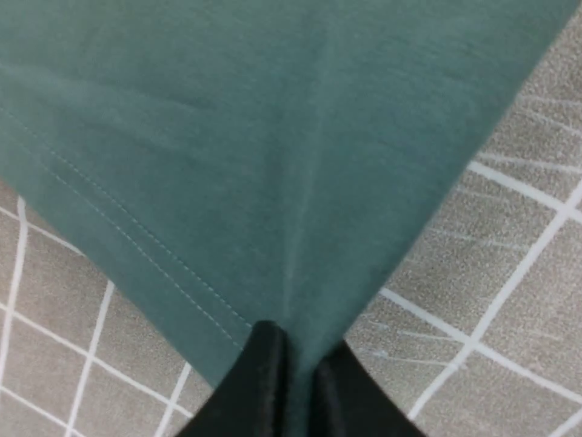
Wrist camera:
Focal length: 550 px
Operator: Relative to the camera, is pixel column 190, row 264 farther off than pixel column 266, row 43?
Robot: Yes
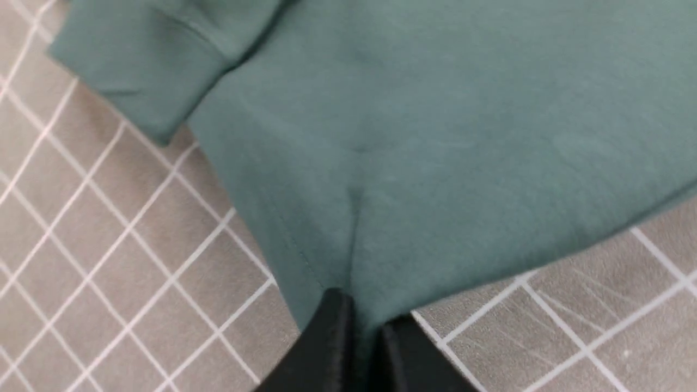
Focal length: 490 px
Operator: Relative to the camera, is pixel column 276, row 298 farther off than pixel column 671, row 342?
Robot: Yes
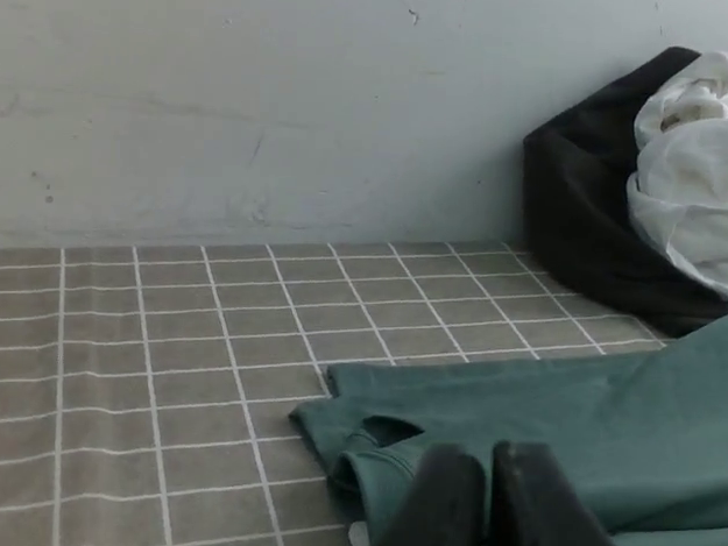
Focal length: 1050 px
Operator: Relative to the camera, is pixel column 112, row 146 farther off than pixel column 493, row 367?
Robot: Yes
